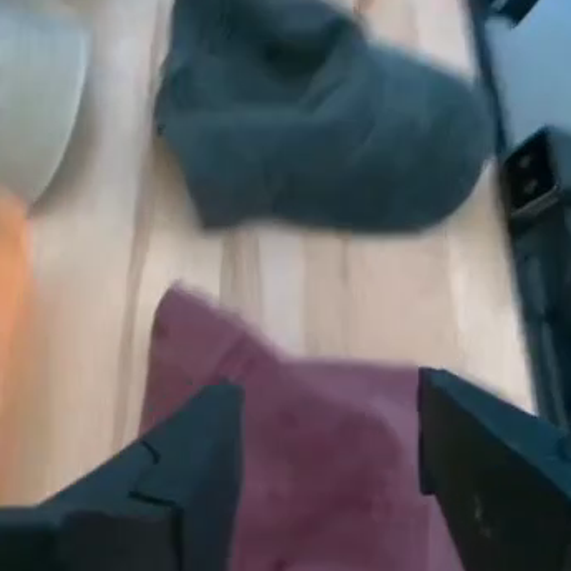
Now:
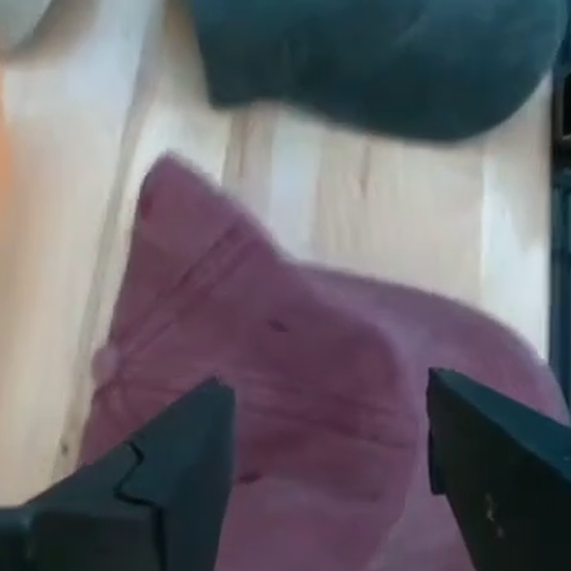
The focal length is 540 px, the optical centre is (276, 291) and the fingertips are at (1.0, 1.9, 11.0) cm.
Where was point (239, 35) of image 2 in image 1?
[222, 172]
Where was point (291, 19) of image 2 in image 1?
[263, 152]
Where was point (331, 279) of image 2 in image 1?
[327, 371]
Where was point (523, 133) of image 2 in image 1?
[478, 213]
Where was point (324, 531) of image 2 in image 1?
out of view
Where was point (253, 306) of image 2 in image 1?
[263, 406]
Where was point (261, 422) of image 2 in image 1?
[279, 508]
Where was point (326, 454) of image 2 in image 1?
[344, 531]
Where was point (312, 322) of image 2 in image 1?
[314, 411]
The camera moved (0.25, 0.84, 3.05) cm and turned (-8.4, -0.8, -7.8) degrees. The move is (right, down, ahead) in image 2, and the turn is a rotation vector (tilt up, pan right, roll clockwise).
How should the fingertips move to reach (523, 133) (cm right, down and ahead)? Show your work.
Match in image 1: (478, 213)
Lens distortion: small
Corrected for the turn = (478, 213) rotated by (8.4, 0.8, 7.8) degrees = (507, 160)
Disparity in y = 160 - 133 = 27 px
Pixels from centre = 160 - 291 = -131 px
Depth = (focal length · move down - pixels from centre · move ahead) / disparity = (540 · 0.84 - (-131) · 3.05) / 27 = (453.6 - (-399.55)) / 27 = 853.15 / 27 = 31.6 cm
Right of the camera ≈ 14.6 cm
Down from the camera ≈ -9.3 cm
From the fingertips = (right, down, depth) - fingertips = (14.6, -9.3, 31.6) - (1.0, 1.9, 11.0) = (13.6, -11.2, 20.6) cm
Would closing now pinch that exact spot? no
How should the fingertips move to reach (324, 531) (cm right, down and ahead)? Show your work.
Match in image 1: out of view, so can't triangulate
Estimated depth ≈ 18.0 cm
Right of the camera = (x - centre x) · depth / focal length = (324 - 276) · 18.0 / 540 = 1.6 cm
Down from the camera = (y - centre y) · depth / focal length = (531 - 291) · 18.0 / 540 = 8.0 cm
From the fingertips = (right, down, depth) - fingertips = (1.6, 8.0, 18.0) - (1.0, 1.9, 11.0) = (0.6, 6.1, 7.0) cm
Would closing now pinch that exact spot? no
